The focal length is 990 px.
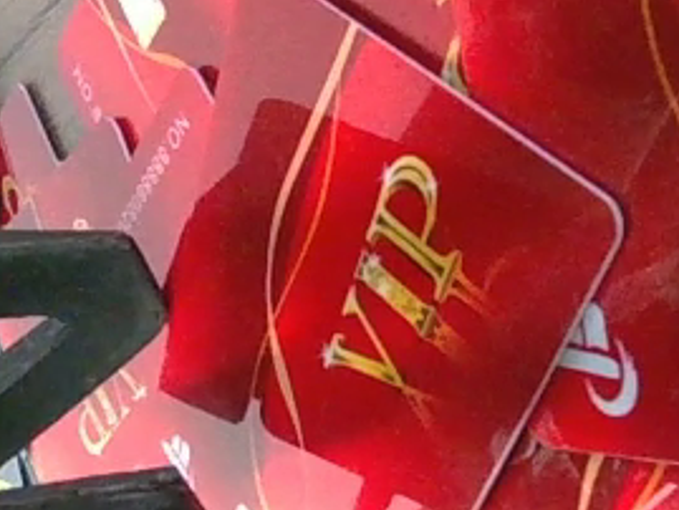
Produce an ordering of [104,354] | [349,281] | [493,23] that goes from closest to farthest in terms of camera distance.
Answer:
[493,23]
[349,281]
[104,354]

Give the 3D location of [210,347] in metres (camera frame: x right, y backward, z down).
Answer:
(-0.018, -0.135, 0.013)

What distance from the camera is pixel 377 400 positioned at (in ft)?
0.37

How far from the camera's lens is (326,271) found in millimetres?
114

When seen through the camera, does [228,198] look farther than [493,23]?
Yes

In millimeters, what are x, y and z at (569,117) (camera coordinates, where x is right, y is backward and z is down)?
(19, -86, -12)

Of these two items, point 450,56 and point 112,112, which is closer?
point 450,56

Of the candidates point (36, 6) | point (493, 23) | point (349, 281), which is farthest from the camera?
point (36, 6)

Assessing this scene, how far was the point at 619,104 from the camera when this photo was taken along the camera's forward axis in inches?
3.24

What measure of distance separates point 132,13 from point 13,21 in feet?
0.14

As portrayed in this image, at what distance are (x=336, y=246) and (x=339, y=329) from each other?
0.033 ft

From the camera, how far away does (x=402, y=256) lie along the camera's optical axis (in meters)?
0.10

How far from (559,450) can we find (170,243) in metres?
0.06

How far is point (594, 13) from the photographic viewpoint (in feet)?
0.27

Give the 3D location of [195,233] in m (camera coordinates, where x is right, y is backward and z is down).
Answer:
(-0.019, -0.132, -0.003)

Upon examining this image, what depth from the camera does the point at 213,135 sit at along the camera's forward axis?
0.410 feet

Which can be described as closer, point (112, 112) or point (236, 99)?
point (236, 99)

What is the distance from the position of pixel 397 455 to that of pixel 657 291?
4.0 centimetres

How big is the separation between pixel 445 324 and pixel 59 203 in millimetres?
86

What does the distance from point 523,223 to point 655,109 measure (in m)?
0.02

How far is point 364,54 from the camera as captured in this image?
0.337ft

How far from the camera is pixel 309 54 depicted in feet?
0.36

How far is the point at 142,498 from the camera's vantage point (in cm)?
9.5
